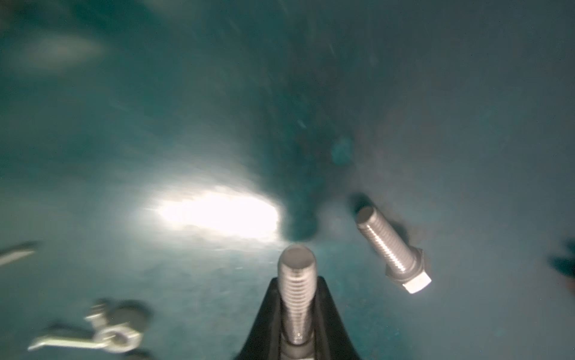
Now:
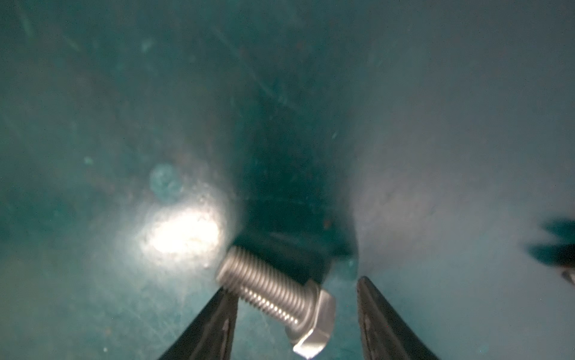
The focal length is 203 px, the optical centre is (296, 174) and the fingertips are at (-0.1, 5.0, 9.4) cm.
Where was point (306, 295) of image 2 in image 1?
[411, 251]
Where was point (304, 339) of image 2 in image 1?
[413, 279]
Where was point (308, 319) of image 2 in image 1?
[414, 266]
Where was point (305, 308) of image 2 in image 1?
[411, 259]
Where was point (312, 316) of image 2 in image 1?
[418, 265]
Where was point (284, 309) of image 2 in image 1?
[398, 256]
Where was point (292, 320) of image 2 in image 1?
[402, 266]
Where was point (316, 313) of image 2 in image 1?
[422, 263]
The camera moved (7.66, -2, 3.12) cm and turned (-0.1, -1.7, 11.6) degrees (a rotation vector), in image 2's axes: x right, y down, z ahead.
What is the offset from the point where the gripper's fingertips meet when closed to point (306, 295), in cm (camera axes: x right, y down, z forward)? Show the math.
Same point in image 1: (411, 251)
Lens distortion: small
Corrected for the turn = (411, 251) rotated by (0.1, 1.7, -11.6) degrees = (432, 226)
Parallax in x = 432 − 306 = 126 px
Pixels from centre = 432 − 296 = 136 px
Depth = (focal length × move right − pixels from centre × move ahead) ÷ parallax = (203 × 7.66 − 136 × 3.12) ÷ 126 = (1554.98 − 424.32) ÷ 126 = 1130.66 ÷ 126 = 9.0 cm
Right of the camera ≈ 0.4 cm
Down from the camera ≈ 5.0 cm
From the fingertips = (right, down, depth) − fingertips = (0.4, 5.0, 9.0) − (-0.1, 5.0, 9.4) = (0.5, 0.0, -0.4) cm
Is that point where the fingertips would close? yes
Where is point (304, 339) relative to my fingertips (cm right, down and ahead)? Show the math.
Same point in image 1: (413, 279)
Lens distortion: small
Corrected for the turn = (413, 279) rotated by (0.1, 1.7, -11.6) degrees = (440, 254)
Parallax in x = 440 − 304 = 136 px
Pixels from centre = 440 − 296 = 144 px
Depth = (focal length × move right − pixels from centre × move ahead) ÷ parallax = (203 × 7.66 − 144 × 3.12) ÷ 136 = (1554.98 − 449.28) ÷ 136 = 1105.7 ÷ 136 = 8.1 cm
Right of the camera ≈ 0.3 cm
Down from the camera ≈ 6.2 cm
From the fingertips = (right, down, depth) − fingertips = (0.3, 6.2, 8.1) − (-0.1, 5.0, 9.4) = (0.4, 1.2, -1.3) cm
Is that point where the fingertips would close? yes
